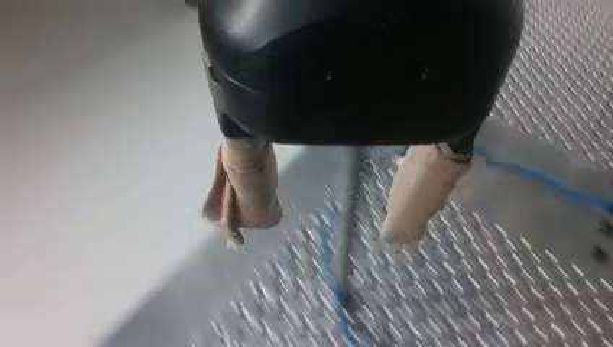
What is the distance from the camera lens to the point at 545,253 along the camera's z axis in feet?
1.147

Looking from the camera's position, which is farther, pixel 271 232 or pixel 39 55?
pixel 39 55

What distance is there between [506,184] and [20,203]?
42.0 cm

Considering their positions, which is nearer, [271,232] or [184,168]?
[271,232]

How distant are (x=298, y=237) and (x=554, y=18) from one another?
0.519 m

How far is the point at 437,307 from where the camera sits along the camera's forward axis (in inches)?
12.38

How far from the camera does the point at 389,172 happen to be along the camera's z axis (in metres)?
0.406

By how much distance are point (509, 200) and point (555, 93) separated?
0.190 meters

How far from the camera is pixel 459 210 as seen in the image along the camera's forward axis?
1.239 ft

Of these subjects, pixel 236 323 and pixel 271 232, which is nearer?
pixel 236 323

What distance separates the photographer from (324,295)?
31.7cm

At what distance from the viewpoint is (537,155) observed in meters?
0.427

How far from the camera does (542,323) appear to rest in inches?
12.15

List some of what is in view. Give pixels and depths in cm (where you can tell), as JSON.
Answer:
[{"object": "thin post", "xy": [349, 213], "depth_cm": 37.0}, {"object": "blue cable", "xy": [331, 281]}]

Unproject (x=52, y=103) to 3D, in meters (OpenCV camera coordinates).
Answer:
(-0.270, -0.087, 0.459)

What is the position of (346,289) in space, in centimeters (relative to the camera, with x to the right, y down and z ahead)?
(2.5, 7.5, 32.1)

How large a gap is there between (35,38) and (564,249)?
62.8cm

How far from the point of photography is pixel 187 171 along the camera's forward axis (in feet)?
1.307
